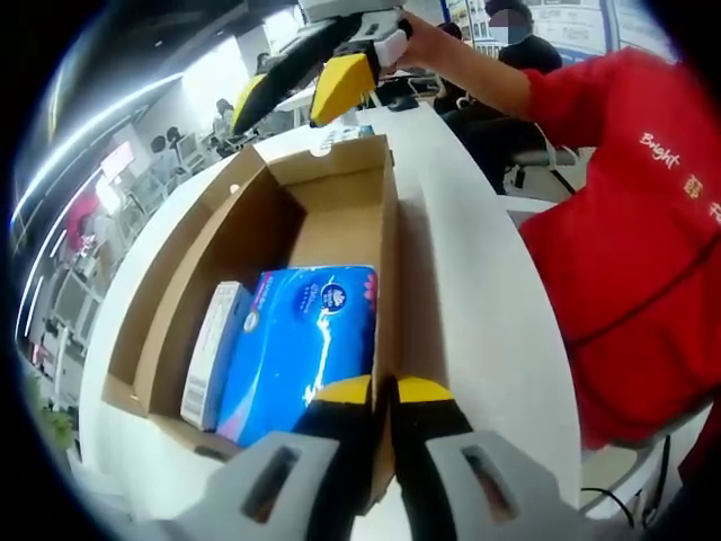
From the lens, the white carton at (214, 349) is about 13 cm away.
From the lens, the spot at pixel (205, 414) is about 11 cm away.
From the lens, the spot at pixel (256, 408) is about 11 cm away.
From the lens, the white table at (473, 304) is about 19 cm away.
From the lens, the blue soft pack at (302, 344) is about 13 cm away.
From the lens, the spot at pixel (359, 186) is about 28 cm away.
